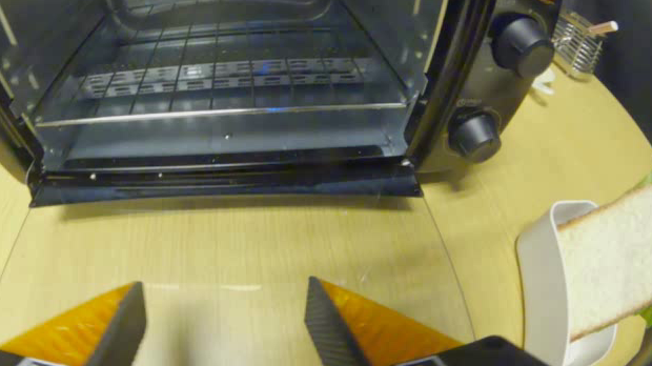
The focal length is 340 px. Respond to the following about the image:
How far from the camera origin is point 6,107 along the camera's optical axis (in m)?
0.130

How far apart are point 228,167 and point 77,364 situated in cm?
15.7

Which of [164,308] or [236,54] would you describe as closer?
[164,308]

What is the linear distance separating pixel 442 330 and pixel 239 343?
120 millimetres

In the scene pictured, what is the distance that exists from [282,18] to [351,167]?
0.711 ft

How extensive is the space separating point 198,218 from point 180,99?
112 mm

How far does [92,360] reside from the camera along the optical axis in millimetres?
70

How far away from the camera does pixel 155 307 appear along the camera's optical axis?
170mm

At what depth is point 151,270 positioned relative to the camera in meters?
0.186

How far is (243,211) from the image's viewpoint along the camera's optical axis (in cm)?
22.8

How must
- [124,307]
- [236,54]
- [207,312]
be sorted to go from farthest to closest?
[236,54] > [207,312] > [124,307]

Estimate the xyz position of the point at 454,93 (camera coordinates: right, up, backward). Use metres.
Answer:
(0.075, 0.054, -0.178)

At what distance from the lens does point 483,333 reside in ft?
0.608

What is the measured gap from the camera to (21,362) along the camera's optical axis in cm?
5.2

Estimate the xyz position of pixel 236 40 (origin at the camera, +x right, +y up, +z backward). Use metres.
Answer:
(-0.083, 0.162, -0.305)

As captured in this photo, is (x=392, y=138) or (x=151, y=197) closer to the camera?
(x=151, y=197)

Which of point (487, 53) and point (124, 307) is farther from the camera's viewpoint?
point (487, 53)

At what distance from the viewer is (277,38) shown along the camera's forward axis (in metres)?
0.312

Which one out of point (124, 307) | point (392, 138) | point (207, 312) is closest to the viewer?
point (124, 307)

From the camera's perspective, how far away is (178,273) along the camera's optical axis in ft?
0.619

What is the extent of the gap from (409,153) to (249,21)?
0.233 meters

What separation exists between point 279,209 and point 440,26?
0.165 m

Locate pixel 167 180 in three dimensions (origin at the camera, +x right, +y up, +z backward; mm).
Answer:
(-97, 1, -197)
